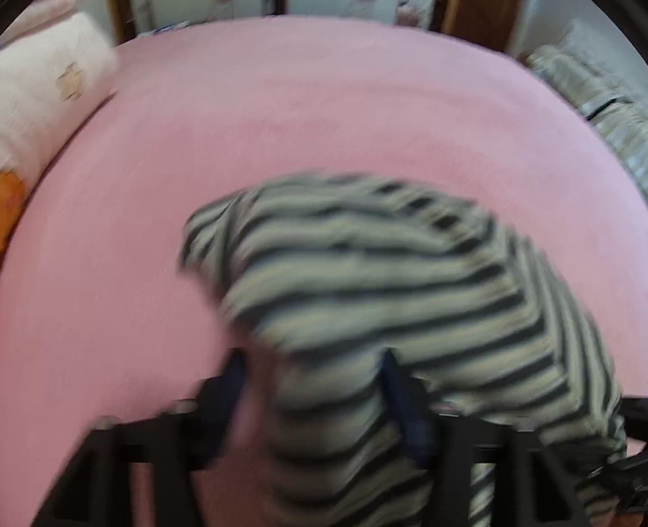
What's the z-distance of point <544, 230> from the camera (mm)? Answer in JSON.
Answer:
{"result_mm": 228}
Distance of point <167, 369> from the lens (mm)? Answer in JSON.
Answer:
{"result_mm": 147}
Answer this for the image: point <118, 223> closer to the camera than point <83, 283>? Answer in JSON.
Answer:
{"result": false}
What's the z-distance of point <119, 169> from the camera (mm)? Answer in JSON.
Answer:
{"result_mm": 233}
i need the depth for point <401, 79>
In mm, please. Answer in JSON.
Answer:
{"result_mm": 406}
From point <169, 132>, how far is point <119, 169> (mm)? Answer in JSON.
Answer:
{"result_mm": 75}
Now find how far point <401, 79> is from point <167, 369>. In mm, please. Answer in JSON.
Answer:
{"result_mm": 533}
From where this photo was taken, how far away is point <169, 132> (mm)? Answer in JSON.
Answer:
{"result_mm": 269}
